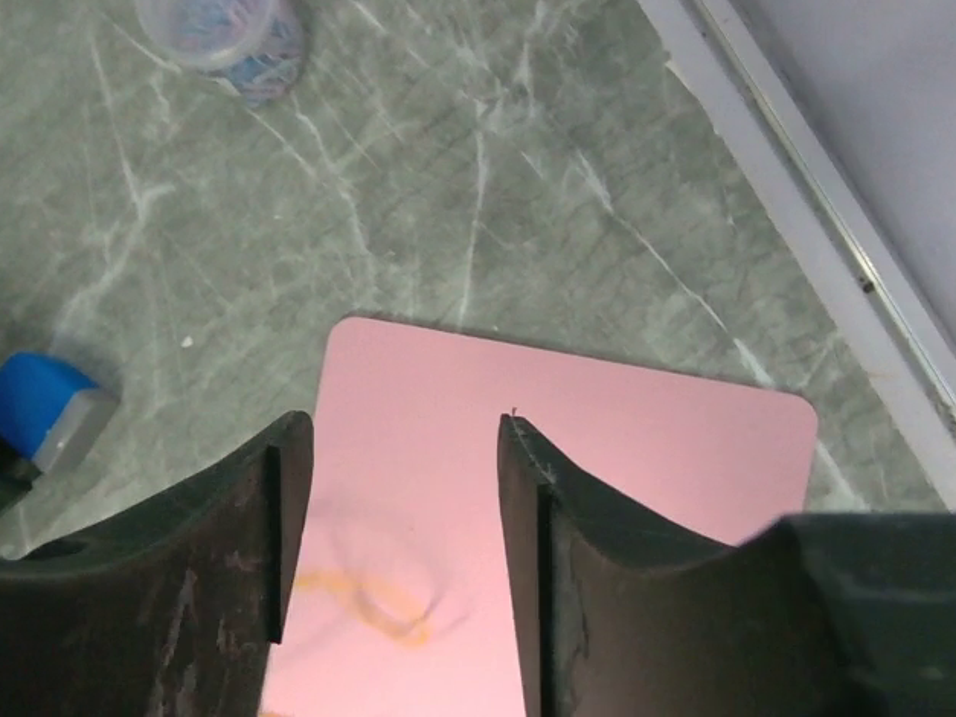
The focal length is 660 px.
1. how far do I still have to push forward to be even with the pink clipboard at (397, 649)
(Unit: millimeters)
7 millimetres
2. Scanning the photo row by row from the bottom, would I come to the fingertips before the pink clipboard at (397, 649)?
no
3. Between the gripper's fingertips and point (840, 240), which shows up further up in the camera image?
point (840, 240)
